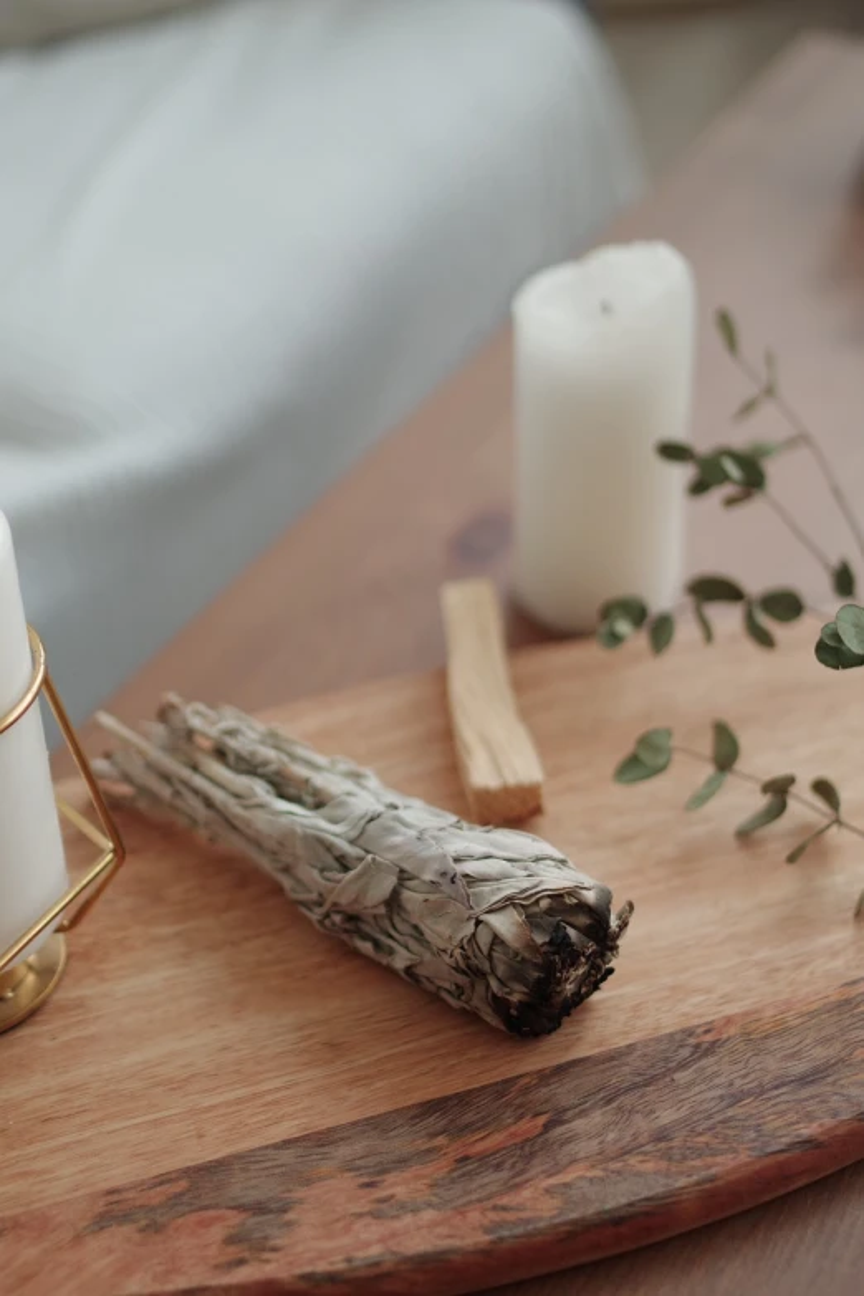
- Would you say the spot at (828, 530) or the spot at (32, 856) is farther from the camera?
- the spot at (828, 530)
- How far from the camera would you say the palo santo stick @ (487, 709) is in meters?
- about 0.618 m
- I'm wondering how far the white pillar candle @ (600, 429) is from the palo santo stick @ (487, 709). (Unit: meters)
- about 0.087 m
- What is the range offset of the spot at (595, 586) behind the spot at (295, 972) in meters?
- about 0.108 m
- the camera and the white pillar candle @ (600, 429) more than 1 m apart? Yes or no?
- no
